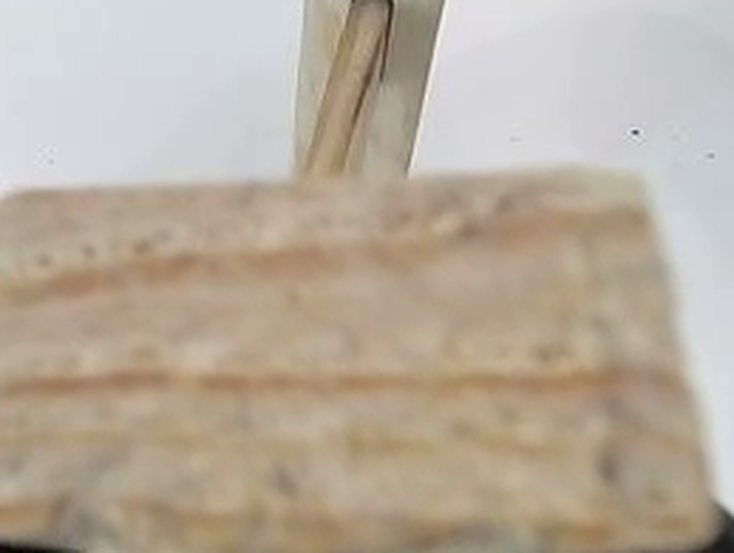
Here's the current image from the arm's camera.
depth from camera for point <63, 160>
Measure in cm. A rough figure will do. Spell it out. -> Thirty-six centimetres.
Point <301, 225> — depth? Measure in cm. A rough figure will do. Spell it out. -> Seven centimetres.
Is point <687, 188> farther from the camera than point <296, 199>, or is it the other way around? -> Point <687, 188>.
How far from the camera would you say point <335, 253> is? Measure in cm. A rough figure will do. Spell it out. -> Six centimetres.
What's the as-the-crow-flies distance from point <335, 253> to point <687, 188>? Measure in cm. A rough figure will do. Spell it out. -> Thirty-two centimetres.
